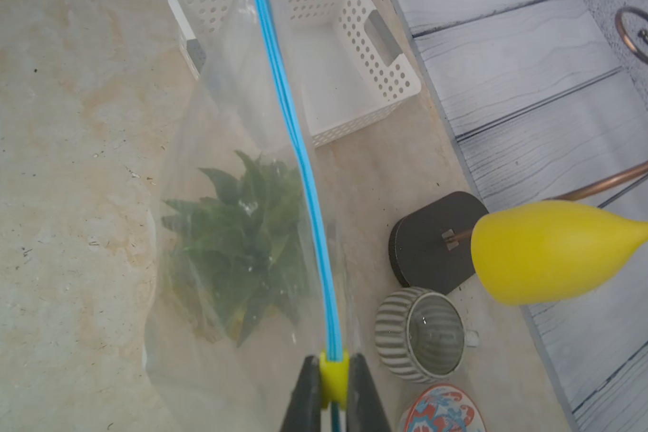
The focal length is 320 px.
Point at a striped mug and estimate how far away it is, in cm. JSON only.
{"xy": [423, 337], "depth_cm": 35.1}
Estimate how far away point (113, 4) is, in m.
0.399
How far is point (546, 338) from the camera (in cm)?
50.0
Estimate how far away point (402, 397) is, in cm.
38.2
